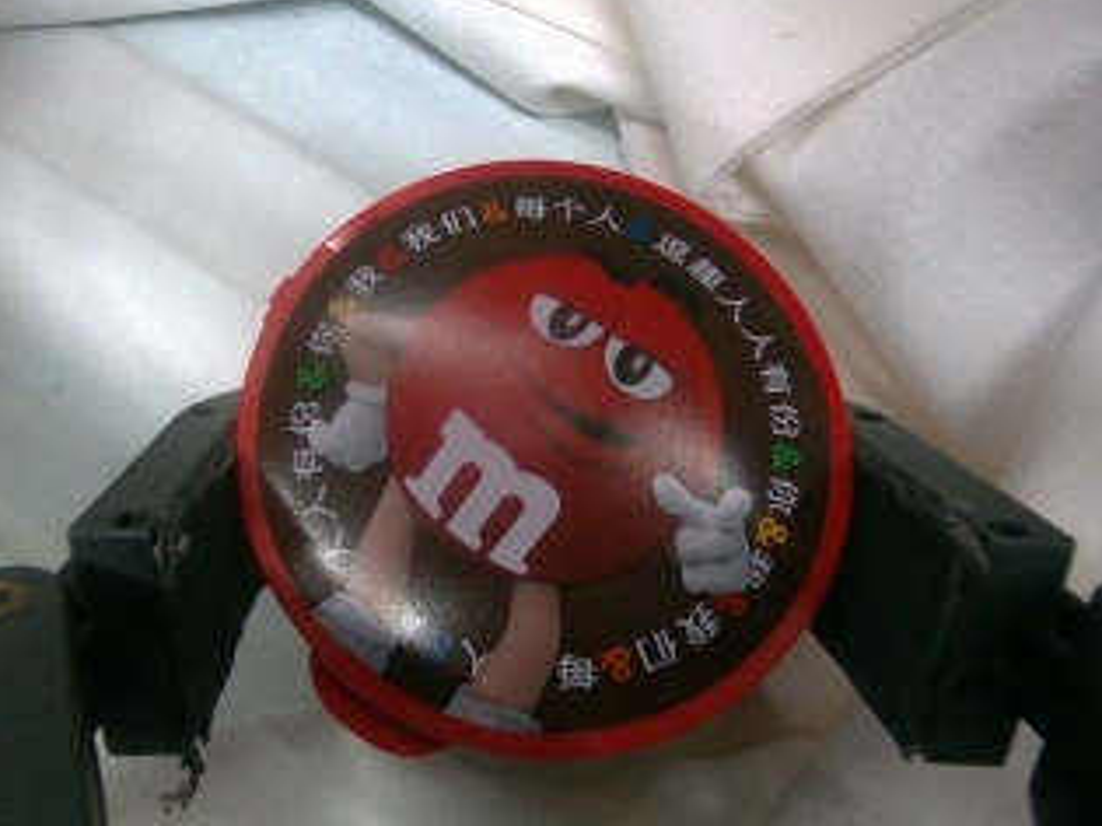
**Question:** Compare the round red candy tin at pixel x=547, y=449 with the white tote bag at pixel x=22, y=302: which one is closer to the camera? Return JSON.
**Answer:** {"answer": "round red candy tin"}

